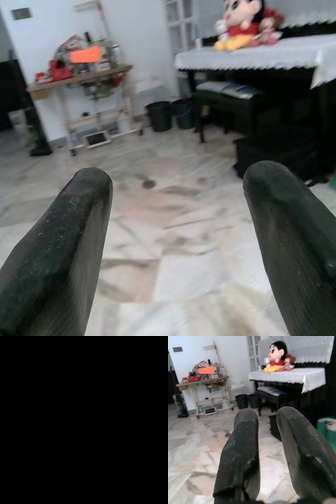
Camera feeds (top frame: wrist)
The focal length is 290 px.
- measured depth of the spot at <160, 321>: 99.2 cm
- measured depth of the spot at <307, 221>: 6.8 cm
- measured depth of the spot at <297, 187>: 8.3 cm
- measured depth of the spot at <282, 171>: 9.5 cm
- measured depth of the spot at <281, 196>: 8.0 cm
